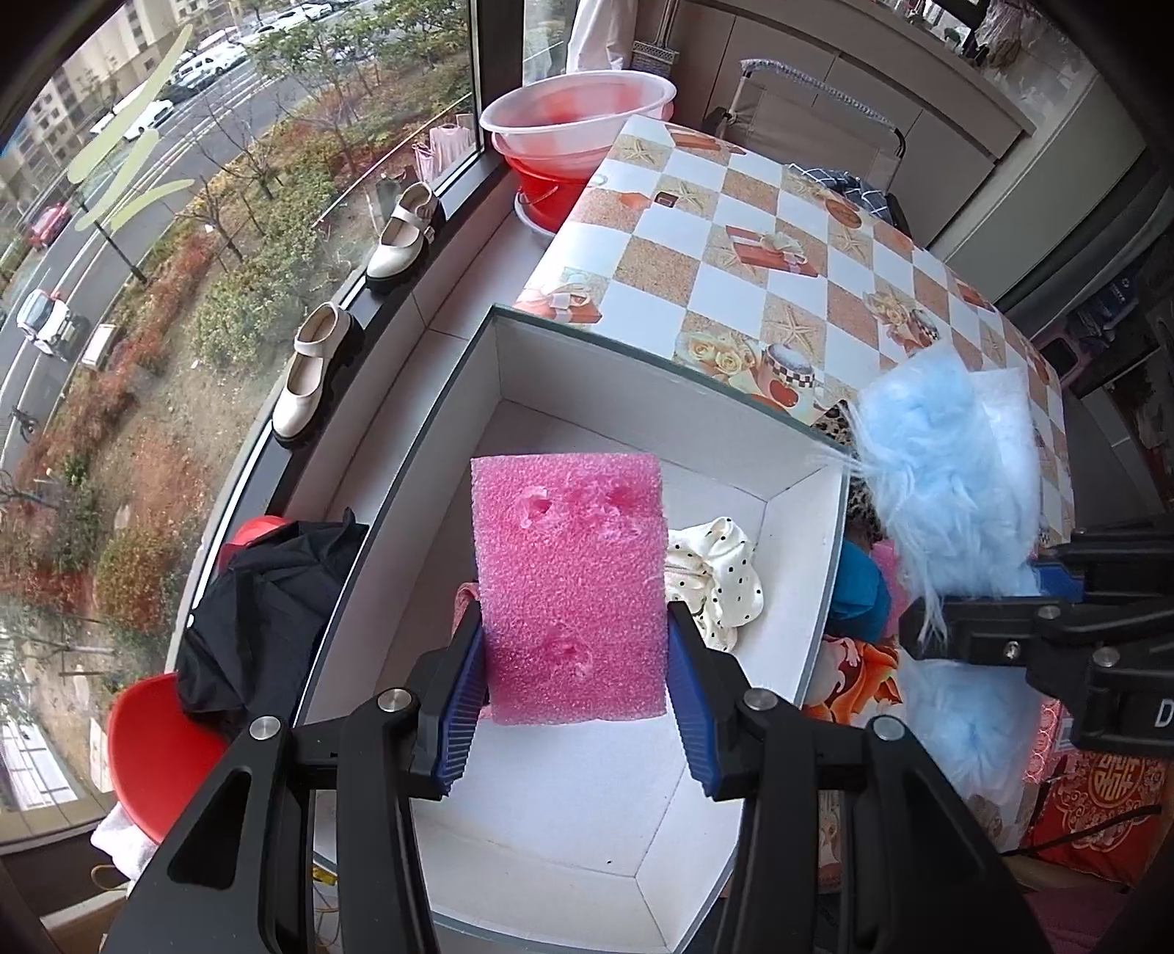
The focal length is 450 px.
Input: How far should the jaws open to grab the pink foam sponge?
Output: Approximately 0.044 m
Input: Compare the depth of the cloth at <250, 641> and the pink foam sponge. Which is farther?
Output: The cloth
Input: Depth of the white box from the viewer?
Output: Approximately 0.226 m
